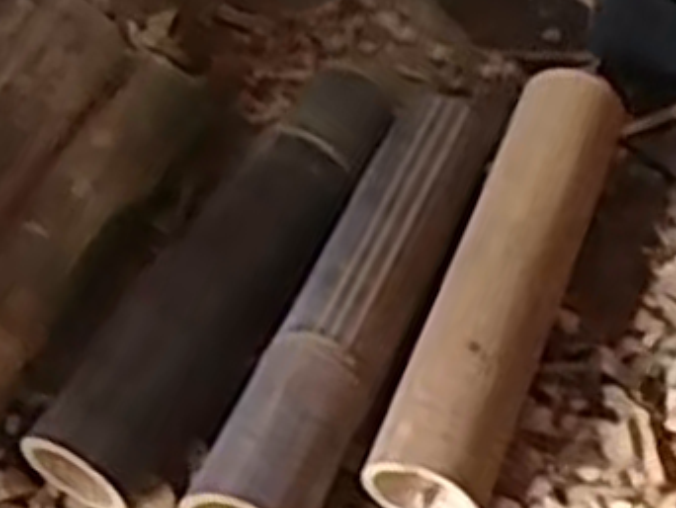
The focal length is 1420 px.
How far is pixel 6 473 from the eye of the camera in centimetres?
69.2

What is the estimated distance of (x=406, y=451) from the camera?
0.626 m

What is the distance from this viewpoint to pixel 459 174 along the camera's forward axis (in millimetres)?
781

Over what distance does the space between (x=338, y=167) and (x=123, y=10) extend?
231 millimetres

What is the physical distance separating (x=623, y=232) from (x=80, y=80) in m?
0.304

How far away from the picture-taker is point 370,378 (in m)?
0.661

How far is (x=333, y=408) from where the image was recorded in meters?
0.654

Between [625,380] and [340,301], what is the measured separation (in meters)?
0.147

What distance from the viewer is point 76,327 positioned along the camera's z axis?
77.9 cm

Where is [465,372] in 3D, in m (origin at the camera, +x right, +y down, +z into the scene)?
(0.057, 0.053, 0.641)

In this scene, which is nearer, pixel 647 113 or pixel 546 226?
pixel 546 226

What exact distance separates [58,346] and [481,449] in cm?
26.0

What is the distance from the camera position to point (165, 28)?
0.869 m

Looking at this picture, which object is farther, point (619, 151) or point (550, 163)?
point (619, 151)

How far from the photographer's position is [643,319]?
728 mm

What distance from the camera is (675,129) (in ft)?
2.596

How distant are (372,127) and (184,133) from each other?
105mm

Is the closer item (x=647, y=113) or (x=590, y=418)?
(x=590, y=418)

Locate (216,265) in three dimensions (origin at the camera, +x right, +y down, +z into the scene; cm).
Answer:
(-6.1, 0.6, 71.3)

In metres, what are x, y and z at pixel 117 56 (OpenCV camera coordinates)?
(-0.121, -0.109, 0.780)

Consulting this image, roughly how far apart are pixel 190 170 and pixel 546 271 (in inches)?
8.39
